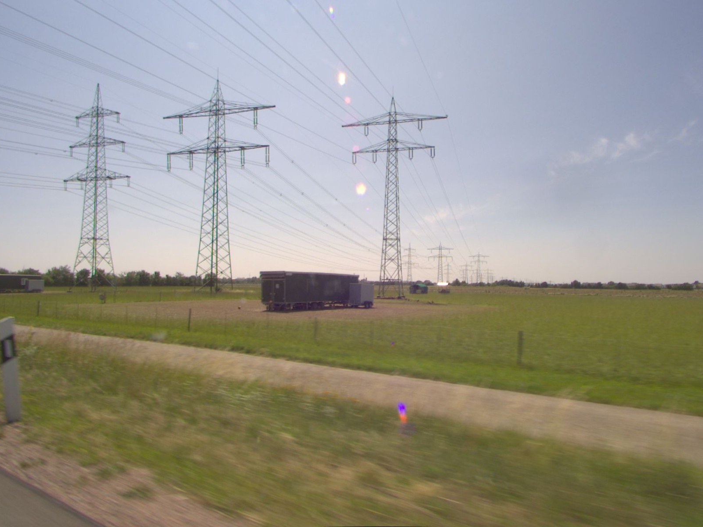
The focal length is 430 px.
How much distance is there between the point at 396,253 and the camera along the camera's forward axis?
69880 mm

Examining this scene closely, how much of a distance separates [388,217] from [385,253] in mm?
5832

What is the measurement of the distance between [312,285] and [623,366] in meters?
31.3

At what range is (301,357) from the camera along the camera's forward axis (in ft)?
45.8

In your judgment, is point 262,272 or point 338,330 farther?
point 262,272

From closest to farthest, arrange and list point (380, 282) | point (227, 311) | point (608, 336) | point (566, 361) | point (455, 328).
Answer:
point (566, 361), point (608, 336), point (455, 328), point (227, 311), point (380, 282)

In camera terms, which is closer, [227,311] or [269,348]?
[269,348]

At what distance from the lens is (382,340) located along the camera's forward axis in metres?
17.9

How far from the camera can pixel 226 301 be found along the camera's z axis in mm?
52437

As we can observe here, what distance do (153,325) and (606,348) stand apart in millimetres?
21347

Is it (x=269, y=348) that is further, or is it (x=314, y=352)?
(x=269, y=348)

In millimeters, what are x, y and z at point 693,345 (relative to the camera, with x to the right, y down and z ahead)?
(13932, 3222, 16773)

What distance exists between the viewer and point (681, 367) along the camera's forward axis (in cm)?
1234

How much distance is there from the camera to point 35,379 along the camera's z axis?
22.4 feet

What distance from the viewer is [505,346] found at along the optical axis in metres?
16.1

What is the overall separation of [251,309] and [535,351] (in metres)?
29.5

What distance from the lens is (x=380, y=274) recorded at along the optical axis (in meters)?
70.2

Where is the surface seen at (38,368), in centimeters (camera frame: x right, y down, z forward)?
(-550, 178, 788)

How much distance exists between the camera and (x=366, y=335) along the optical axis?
689 inches

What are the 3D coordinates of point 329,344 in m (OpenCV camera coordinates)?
(-0.84, 3.01, 16.67)

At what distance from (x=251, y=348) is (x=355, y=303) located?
1179 inches

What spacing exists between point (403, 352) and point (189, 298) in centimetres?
4726

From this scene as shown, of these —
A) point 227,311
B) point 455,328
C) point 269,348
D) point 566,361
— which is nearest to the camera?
point 566,361
